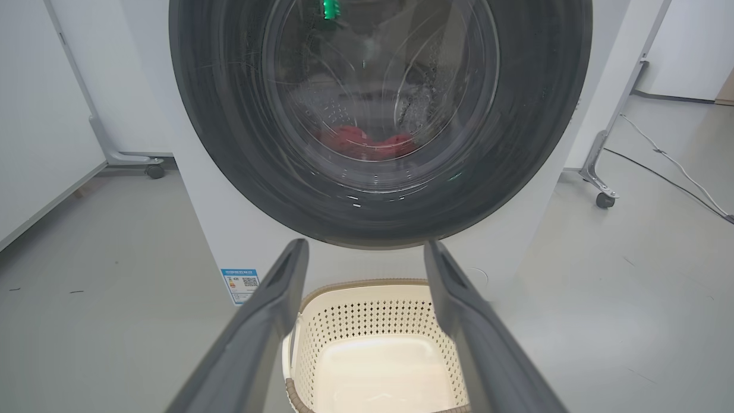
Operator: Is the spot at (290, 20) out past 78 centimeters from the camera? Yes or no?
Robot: no
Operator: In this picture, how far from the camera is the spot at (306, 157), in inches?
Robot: 16.8
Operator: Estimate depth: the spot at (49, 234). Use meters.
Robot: 0.807
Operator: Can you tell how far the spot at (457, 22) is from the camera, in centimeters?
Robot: 34.9
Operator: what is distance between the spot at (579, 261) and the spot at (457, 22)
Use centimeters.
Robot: 74.6
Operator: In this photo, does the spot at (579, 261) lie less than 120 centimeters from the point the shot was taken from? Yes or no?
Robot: yes
